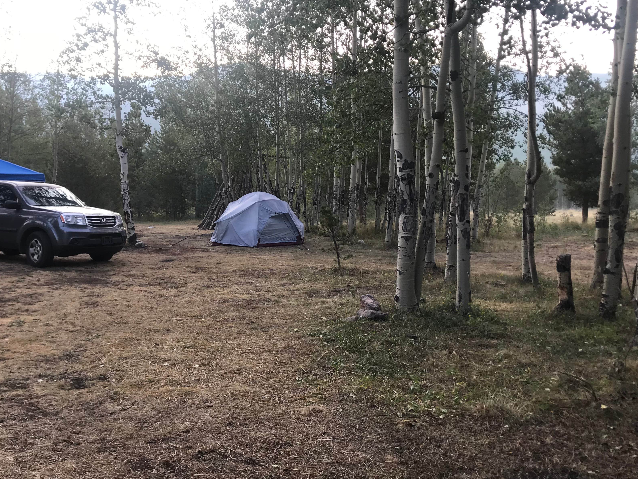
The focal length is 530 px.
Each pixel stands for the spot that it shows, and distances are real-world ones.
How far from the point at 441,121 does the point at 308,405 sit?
5.03 metres

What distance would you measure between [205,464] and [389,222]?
49.5 feet

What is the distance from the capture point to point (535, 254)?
50.9ft

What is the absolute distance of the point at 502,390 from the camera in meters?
4.61

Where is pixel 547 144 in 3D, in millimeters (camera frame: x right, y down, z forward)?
(12433, -5173, 29515)

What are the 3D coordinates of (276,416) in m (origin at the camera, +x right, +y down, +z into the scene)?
(-0.33, 1.36, 4.07)

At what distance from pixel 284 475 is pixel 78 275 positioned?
9.12 metres

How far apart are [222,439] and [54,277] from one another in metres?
8.45

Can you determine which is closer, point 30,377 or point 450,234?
point 30,377

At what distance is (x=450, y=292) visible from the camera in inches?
363

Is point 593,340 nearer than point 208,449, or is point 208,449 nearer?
point 208,449

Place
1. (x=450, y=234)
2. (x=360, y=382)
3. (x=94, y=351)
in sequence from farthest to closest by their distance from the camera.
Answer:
(x=450, y=234) → (x=94, y=351) → (x=360, y=382)

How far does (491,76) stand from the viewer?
44.7 ft

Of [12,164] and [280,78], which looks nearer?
[12,164]

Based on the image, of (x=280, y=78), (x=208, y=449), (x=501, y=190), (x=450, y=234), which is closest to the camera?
(x=208, y=449)

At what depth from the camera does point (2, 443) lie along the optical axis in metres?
3.47

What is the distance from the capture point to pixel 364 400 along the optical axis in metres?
4.42

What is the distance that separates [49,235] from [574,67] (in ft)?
50.9

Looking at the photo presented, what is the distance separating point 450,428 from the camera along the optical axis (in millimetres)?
3899

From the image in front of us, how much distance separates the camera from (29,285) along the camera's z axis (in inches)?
378

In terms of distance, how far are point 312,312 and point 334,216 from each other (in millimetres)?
5710

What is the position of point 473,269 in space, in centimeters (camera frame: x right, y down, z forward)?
(371, 73, 1302)

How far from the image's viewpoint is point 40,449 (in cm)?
341
